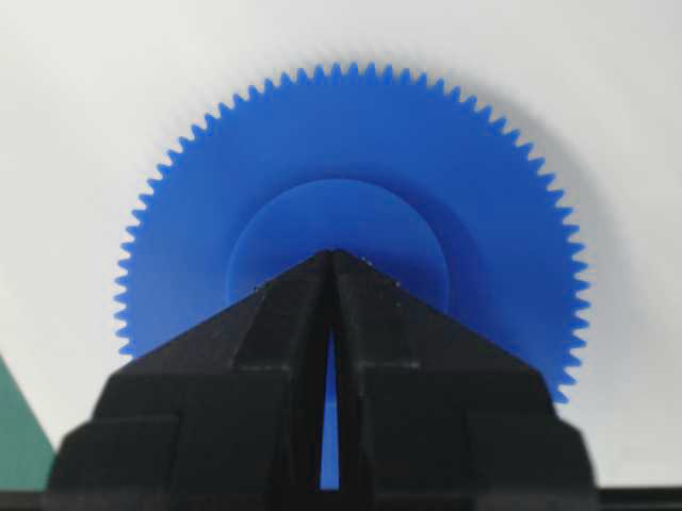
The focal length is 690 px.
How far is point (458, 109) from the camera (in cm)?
17.2
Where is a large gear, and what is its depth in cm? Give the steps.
Position in the image: (285, 157)
Endpoints: (141, 197), (581, 245)
Apparent size = sqrt((581 - 141)^2 + (245 - 197)^2) = 443 px
True size ≈ 11.2 cm
Distance = focal length * true size / apparent size = 690 * 11.2 / 443 = 17.4 cm
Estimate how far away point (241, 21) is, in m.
0.193
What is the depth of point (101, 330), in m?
0.199
